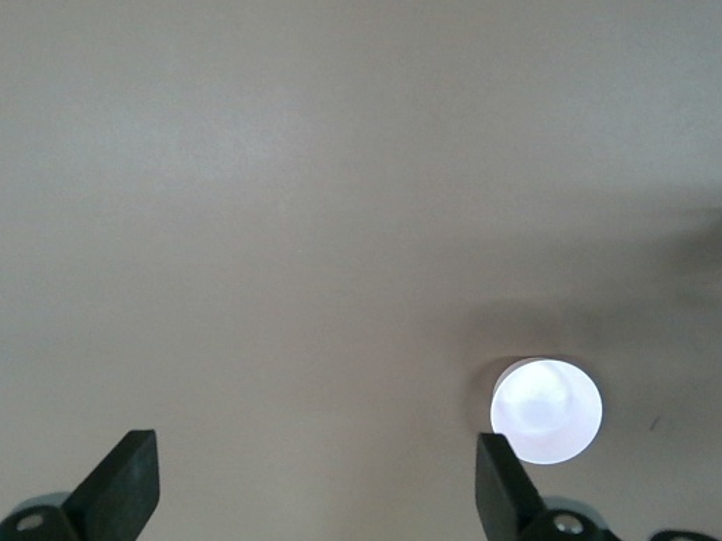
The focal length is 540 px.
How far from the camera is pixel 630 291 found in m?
0.605

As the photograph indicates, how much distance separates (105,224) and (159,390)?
20.5 cm

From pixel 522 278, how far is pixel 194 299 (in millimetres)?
374

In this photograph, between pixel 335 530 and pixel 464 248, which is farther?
pixel 335 530

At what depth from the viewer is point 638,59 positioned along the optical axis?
0.567 meters

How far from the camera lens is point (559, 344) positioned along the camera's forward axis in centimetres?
61.6

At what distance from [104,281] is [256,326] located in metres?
0.185

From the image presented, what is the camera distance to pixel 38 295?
24.70 inches

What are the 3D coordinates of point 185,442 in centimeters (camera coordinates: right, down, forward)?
(-21.2, 20.7, 64.9)

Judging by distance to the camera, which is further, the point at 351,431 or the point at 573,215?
the point at 351,431

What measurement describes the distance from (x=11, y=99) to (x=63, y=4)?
0.121 metres

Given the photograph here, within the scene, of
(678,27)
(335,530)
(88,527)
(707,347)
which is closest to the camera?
(88,527)

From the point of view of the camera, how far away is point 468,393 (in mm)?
628

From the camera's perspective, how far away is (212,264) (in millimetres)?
615

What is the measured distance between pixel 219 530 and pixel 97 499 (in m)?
0.623

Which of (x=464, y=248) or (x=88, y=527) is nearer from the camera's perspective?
(x=88, y=527)

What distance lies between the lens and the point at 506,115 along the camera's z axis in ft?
1.903

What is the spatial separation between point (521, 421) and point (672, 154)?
335 millimetres

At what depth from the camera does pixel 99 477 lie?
125 mm

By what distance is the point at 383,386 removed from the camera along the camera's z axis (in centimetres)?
63.0

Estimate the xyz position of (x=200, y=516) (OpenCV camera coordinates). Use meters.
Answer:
(-0.198, 0.302, 0.664)

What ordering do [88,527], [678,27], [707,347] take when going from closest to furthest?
[88,527], [678,27], [707,347]

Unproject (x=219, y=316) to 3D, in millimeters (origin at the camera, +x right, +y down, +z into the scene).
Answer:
(-163, 53, 624)
